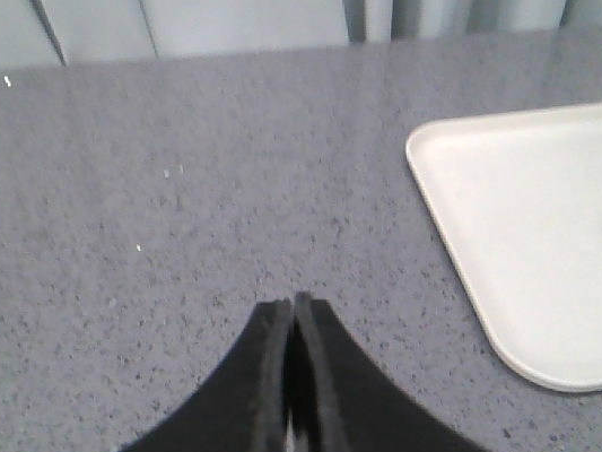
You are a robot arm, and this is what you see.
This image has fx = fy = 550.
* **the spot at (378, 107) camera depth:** 0.470 metres
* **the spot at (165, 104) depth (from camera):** 0.485 metres
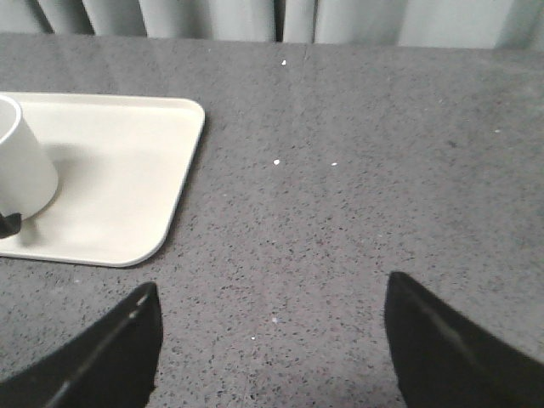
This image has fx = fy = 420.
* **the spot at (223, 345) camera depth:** 0.306 metres
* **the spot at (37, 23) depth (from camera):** 0.622 metres
